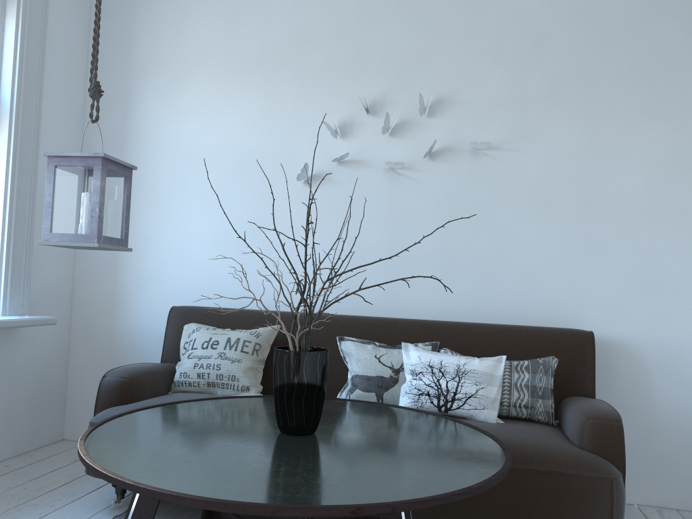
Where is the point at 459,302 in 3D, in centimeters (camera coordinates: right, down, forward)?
(59, 17, 310)

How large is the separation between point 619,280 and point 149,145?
8.76 feet

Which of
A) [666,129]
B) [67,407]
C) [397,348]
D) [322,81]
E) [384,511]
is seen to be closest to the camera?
[384,511]

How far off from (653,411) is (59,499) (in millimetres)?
2752

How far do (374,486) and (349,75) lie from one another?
2424 mm

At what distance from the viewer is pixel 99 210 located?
202 cm

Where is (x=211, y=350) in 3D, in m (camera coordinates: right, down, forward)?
(-0.64, 0.38, 2.87)

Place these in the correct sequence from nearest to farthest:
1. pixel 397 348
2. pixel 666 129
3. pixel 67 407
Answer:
pixel 397 348
pixel 666 129
pixel 67 407

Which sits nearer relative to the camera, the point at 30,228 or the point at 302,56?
the point at 30,228

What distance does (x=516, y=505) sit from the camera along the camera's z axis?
6.76ft

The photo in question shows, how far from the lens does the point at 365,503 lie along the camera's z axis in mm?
1321

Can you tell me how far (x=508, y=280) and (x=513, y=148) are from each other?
26.6 inches

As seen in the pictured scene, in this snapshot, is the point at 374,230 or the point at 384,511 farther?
the point at 374,230

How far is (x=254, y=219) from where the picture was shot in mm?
3347

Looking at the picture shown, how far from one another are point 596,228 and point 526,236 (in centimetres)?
34

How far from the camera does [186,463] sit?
60.6 inches

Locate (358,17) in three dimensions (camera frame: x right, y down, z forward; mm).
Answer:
(68, -1383, 3272)

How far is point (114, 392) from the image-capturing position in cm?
260

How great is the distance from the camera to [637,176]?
2946 mm

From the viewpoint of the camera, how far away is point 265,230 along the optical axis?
3.33 m

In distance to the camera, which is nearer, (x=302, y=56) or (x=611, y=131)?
(x=611, y=131)

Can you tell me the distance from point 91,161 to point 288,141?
4.74 feet

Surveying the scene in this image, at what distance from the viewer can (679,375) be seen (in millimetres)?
2871
